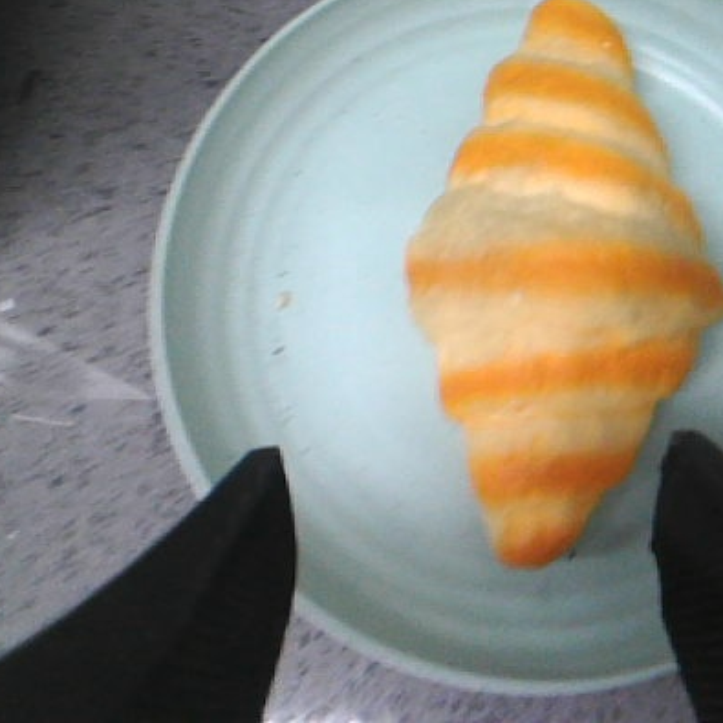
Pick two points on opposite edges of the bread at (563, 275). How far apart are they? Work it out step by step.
True size ≈ 7.8 cm
Edge pixels: (421, 325), (700, 227)
Size in the image = √((700 − 421)² + (325 − 227)²) = 296 px
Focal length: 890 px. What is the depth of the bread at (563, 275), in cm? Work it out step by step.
Depth = focal length × true size / size in the image = 890 × 7.8 / 296 = 23.5 cm
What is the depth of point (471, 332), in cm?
22.5
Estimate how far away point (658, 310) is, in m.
0.220
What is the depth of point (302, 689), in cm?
23.4
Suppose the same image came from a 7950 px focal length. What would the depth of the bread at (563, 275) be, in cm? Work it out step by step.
Depth = focal length × true size / size in the image = 7950 × 7.8 / 296 = 209.5 cm
